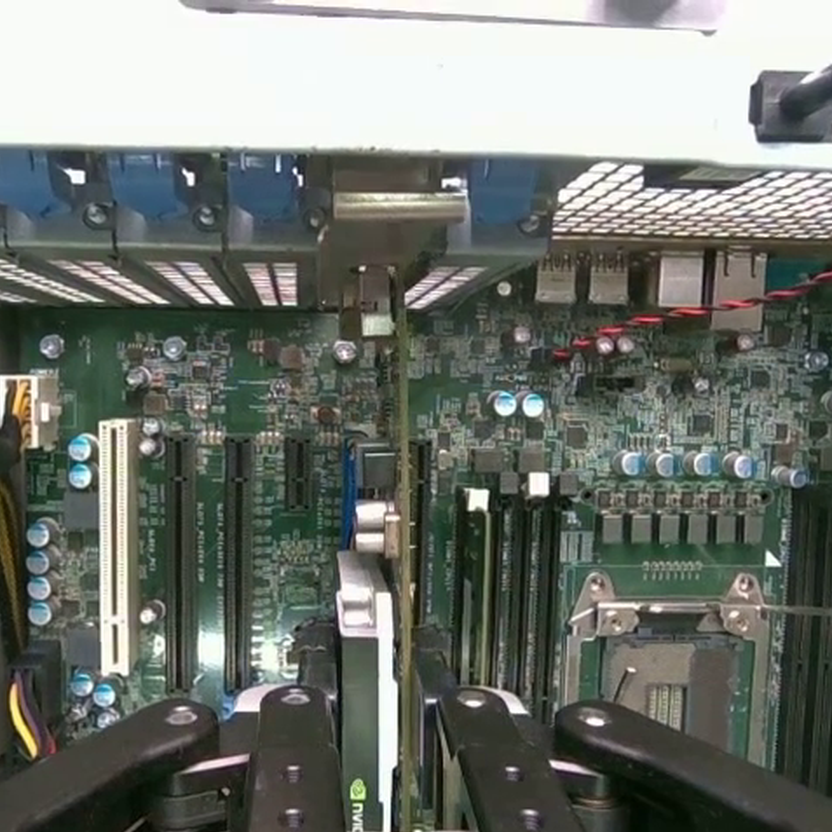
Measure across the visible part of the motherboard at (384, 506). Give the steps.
Actual span: about 27.6 cm
Opposite edges: (26, 491), (800, 524)
Apparent span = sqrt((800 - 26)^2 + (524 - 491)^2) = 775 px
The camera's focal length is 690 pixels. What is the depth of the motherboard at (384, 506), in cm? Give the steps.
Depth = focal length * actual span / apparent span = 690 * 27.6 / 775 = 24.6 cm
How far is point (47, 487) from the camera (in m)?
0.236
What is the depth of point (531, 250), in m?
0.132
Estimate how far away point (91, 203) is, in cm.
12.5
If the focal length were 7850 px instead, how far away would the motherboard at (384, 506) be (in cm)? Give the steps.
Depth = focal length * actual span / apparent span = 7850 * 27.6 / 775 = 279.6 cm
